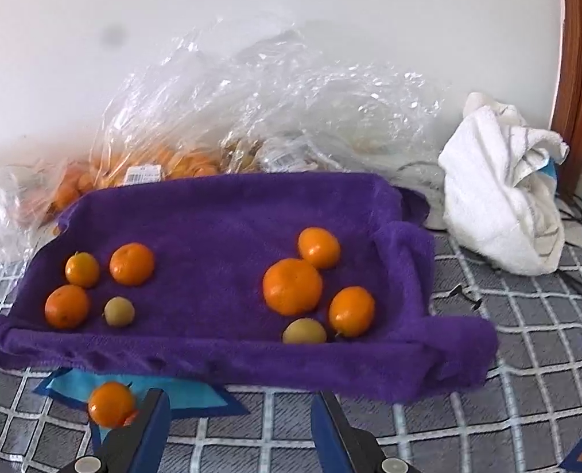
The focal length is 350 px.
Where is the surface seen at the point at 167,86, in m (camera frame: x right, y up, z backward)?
(-0.145, 0.196, -0.402)

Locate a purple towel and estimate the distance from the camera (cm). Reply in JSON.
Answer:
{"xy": [221, 228], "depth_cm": 34.6}

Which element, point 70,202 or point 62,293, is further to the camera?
point 70,202

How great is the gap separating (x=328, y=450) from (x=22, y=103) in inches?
23.94

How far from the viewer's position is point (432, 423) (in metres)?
0.19

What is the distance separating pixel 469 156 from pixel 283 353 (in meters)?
0.27

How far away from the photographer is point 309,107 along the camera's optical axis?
0.41 m

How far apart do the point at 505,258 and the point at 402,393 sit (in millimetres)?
163

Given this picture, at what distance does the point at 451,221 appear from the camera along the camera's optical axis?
12.35 inches

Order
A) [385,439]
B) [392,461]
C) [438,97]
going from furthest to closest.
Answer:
[438,97] → [385,439] → [392,461]

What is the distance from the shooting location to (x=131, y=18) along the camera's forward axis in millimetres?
373

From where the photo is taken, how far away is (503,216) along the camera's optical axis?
268mm

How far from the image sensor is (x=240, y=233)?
0.34m

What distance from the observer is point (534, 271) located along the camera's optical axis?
269 millimetres

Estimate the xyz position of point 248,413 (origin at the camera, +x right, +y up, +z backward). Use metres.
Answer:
(-0.025, -0.113, -0.206)

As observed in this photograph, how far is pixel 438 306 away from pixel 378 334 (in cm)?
6.9

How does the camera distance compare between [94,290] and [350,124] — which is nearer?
[94,290]

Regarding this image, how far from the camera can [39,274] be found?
0.888 feet

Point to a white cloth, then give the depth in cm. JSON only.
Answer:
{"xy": [502, 194], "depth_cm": 27.4}
